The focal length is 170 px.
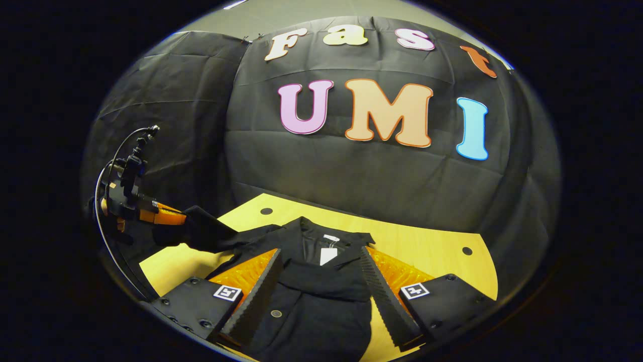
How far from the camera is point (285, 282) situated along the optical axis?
34.4 centimetres

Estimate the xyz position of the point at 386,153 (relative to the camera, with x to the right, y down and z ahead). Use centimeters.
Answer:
(27.1, -19.6, 59.6)

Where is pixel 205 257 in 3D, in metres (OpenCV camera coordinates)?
(-0.340, 0.206, 0.380)

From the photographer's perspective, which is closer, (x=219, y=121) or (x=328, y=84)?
(x=328, y=84)

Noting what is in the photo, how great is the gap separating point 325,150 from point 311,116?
18.7 centimetres

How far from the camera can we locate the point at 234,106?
0.788 meters

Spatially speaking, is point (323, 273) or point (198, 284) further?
point (323, 273)

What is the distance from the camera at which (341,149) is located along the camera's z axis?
2.198ft

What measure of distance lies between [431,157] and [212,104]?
46.61 inches

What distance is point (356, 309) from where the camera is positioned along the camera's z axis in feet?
0.903

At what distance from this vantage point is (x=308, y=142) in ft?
2.349

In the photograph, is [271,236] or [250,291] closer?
[250,291]

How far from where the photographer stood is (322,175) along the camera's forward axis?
0.753 meters

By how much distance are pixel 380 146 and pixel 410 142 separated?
128mm

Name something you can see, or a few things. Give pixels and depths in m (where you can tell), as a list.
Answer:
- cable (108, 166)
- sleeve (211, 234)
- table (431, 251): 0.439 m

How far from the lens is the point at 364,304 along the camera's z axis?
11.28 inches

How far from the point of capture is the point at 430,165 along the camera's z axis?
534 millimetres

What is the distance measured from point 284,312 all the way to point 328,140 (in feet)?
2.306
